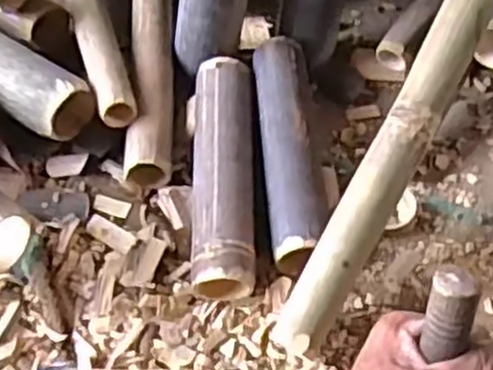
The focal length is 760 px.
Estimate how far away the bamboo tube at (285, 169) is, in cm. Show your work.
Endpoints: (276, 36), (302, 268)
Actual span ~ 24.3 cm
Apparent span = sqrt((302 - 276)**2 + (268 - 36)**2) = 233 px
Distance = focal length * actual span / apparent span = 760 * 24.3 / 233 = 79.3 cm
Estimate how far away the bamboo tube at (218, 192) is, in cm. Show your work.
Endpoints: (222, 57), (222, 299)
Actual span ~ 24.6 cm
Apparent span = 299 - 57 = 242 px
Distance = focal length * actual span / apparent span = 760 * 24.6 / 242 = 77.3 cm
